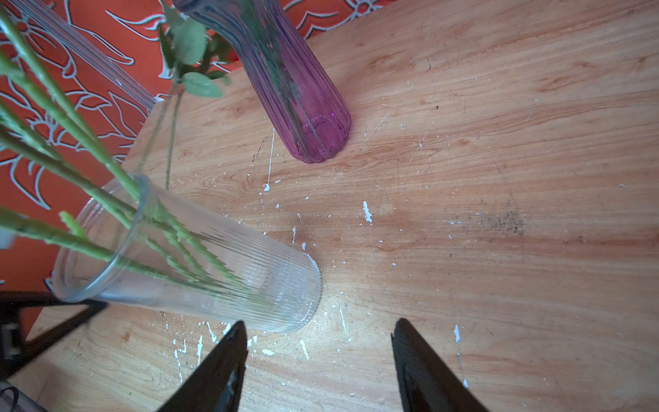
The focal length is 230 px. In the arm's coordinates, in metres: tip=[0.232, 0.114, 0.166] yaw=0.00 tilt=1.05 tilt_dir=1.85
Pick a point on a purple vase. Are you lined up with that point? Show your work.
Purple vase: at (303, 102)
Going straight down, the gripper lands at: (391, 335)
Offset right in the picture: about -0.050 m
Offset up in the picture: about 0.226 m
Picture right, in the arm's axes = (cos(yaw), sin(yaw)) = (cos(0.00), sin(0.00)) = (1.000, 0.000)
Picture up, in the arm's axes = (-sin(yaw), cos(yaw)) = (0.000, 1.000)
Move = offset right * picture right + offset up * picture up = -0.050 * (1.000, 0.000) + 0.226 * (0.000, 1.000) = (-0.050, 0.226) m
Target = tip + move = (0.232, 0.114) + (-0.050, 0.226) = (0.182, 0.340) m
Distance to move = sqrt((-0.050)^2 + 0.226^2) = 0.231 m
Lined up (within 0.02 m)? 0.231 >= 0.02, so no
